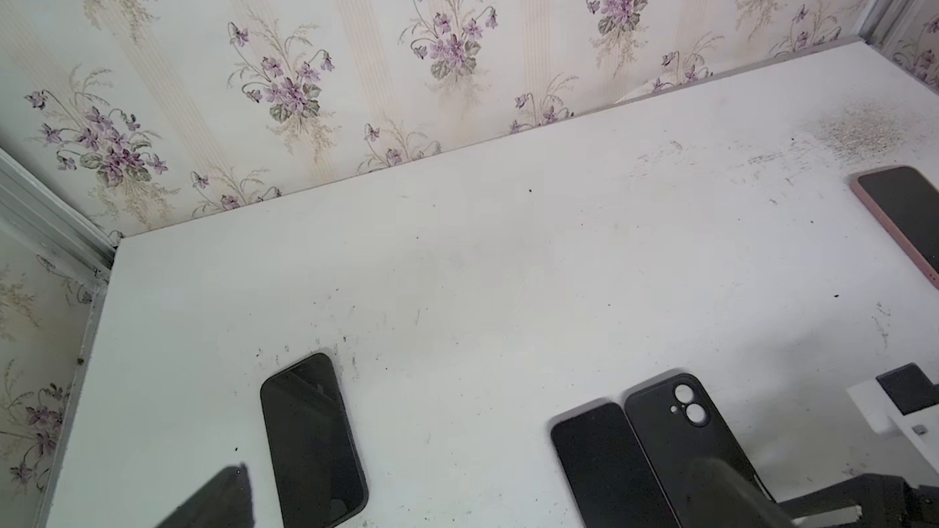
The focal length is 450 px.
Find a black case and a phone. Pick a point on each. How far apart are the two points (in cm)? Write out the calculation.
Black case: at (673, 440), depth ≈ 39.3 cm
Phone: at (323, 495), depth ≈ 39.5 cm
Gap in the image plane ≈ 31.2 cm
Depth gap = 39.5 - 39.3 = 0.2 cm
Total distance = sqrt(gap in the image plane^2 + depth gap^2) = sqrt(31.2^2 + 0.2^2) = 31.2 cm
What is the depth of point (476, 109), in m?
0.638
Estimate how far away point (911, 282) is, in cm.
45.5
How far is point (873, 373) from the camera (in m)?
0.411
